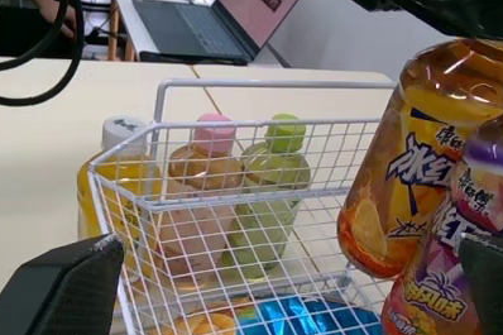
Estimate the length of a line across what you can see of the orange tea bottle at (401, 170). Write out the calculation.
True size ≈ 14.0 cm
Endpoints: (341, 247), (501, 43)
Apparent size = √((501 - 341)² + (247 - 43)²) = 259 px
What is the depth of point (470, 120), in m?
0.23
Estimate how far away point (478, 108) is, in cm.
22.3
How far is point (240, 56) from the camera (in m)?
1.19
